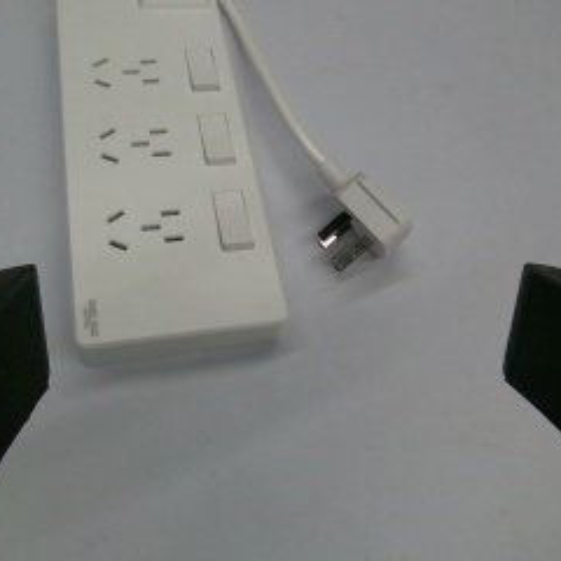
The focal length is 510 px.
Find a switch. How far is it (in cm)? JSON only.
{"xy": [227, 199], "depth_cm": 22.4}
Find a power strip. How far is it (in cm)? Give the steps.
Pixel: (176, 281)
Edges: (69, 182), (251, 162)
Span in the image = sqrt((251 - 69)**2 + (182 - 162)**2) = 183 px
Real span ~ 8.1 cm
Distance = focal length * real span / span in the image = 510 * 8.1 / 183 = 22.6 cm
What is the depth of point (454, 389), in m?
0.231
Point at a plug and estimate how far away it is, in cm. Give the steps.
Pixel: (372, 218)
Edges: (335, 218), (408, 221)
Span in the image = sqrt((408 - 335)**2 + (221 - 218)**2) = 73 px
Real span ~ 3.3 cm
Distance = focal length * real span / span in the image = 510 * 3.3 / 73 = 23.1 cm
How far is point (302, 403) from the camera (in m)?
0.219
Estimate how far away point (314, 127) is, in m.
0.280
